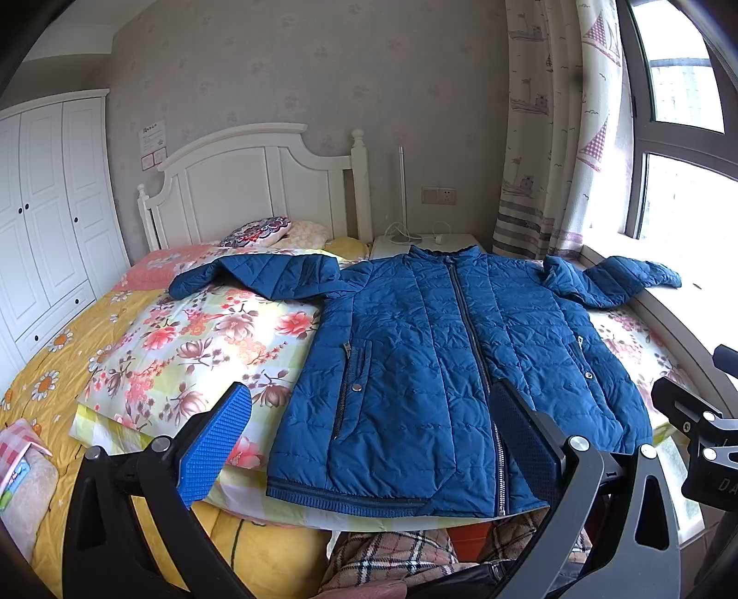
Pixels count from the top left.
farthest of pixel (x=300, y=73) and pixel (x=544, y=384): pixel (x=300, y=73)
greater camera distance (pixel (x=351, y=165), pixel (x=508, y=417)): pixel (x=351, y=165)
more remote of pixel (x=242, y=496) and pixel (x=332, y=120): pixel (x=332, y=120)
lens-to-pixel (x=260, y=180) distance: 133.0 cm
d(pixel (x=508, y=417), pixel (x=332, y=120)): 147.8 cm
